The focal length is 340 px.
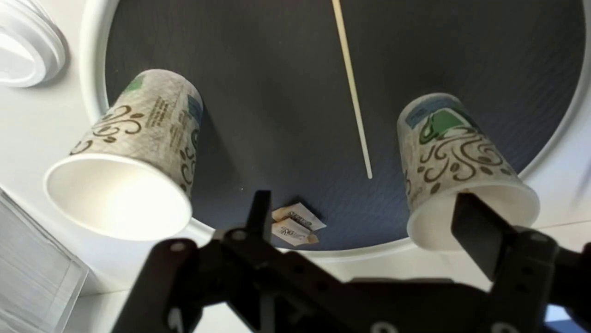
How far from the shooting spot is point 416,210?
0.751 feet

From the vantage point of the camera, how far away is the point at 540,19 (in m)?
0.248

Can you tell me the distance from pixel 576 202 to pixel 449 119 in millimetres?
330

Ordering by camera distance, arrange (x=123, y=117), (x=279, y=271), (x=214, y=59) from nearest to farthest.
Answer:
1. (x=279, y=271)
2. (x=123, y=117)
3. (x=214, y=59)

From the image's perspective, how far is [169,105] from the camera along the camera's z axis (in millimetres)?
246

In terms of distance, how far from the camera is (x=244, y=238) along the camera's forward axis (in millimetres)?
113

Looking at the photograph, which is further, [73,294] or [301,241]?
[73,294]

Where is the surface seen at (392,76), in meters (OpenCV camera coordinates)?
(0.079, -0.076, 0.282)

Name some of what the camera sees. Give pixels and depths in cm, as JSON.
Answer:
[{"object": "lids", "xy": [27, 51], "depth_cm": 26.0}, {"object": "chopstick", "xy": [352, 88], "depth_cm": 29.0}, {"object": "tray", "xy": [277, 93], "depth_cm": 29.4}, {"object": "cup", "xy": [448, 139], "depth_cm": 24.2}]

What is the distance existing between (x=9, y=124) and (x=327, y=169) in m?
0.327

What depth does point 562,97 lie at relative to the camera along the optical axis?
302mm

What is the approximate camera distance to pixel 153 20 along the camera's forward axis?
9.71 inches

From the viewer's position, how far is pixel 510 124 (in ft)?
1.062

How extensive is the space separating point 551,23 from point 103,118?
1.076ft

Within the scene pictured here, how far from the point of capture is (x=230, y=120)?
12.45 inches

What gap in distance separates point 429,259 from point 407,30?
0.372m

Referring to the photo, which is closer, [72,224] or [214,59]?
[214,59]

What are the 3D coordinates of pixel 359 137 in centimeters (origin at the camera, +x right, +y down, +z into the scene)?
(6.1, -3.0, 33.2)
